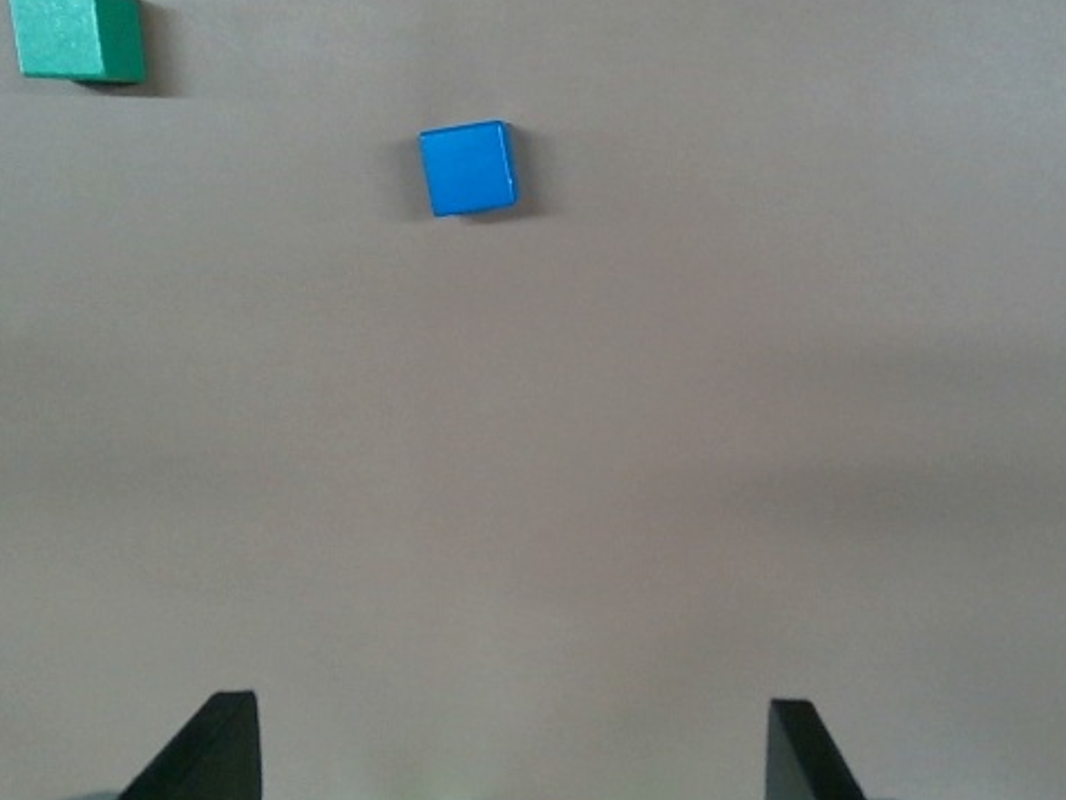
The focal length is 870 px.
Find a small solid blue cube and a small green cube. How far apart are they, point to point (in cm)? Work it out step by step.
Small solid blue cube: at (468, 159), depth ≈ 50.8 cm
Small green cube: at (74, 30), depth ≈ 48.1 cm
Difference in the image plane ≈ 22.8 cm
Depth difference = 50.8 − 48.1 = 2.7 cm
Total distance = √(difference in the image plane² + depth difference²) = √(22.8² + 2.7²) = 23.0 cm
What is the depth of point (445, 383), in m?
0.598
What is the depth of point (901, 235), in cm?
57.1
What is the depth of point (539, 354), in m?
0.592
